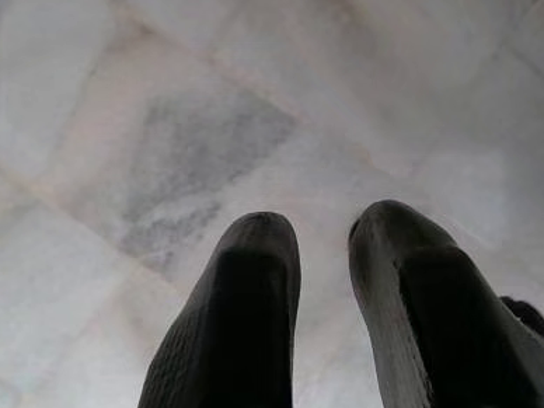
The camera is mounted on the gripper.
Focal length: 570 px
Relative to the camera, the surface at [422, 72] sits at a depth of 625 mm.
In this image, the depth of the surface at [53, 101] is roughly 711 mm.
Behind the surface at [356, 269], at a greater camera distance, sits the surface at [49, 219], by 616 mm.
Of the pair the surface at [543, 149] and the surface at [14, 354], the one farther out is the surface at [14, 354].
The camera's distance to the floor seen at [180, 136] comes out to 678 mm.
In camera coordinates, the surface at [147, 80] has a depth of 685 mm.
